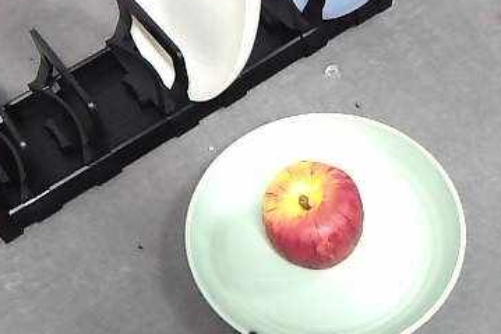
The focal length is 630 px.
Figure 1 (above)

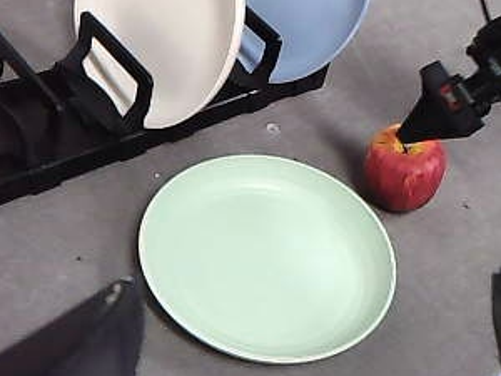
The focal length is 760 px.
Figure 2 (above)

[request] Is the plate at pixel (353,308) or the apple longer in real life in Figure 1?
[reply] The plate
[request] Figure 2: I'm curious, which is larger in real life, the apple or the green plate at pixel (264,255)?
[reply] The green plate
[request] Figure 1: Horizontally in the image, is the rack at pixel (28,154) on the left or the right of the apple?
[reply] Left
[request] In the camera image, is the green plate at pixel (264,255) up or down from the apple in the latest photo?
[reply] Down
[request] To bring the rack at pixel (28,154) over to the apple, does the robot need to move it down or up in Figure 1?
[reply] Down
